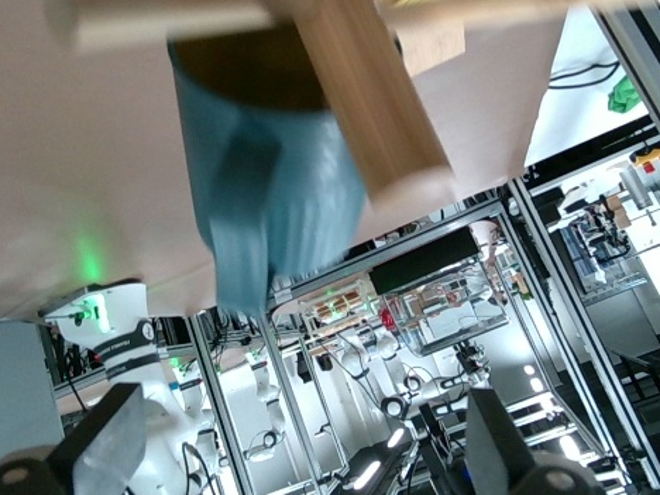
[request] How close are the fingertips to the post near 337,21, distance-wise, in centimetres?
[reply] 11.6
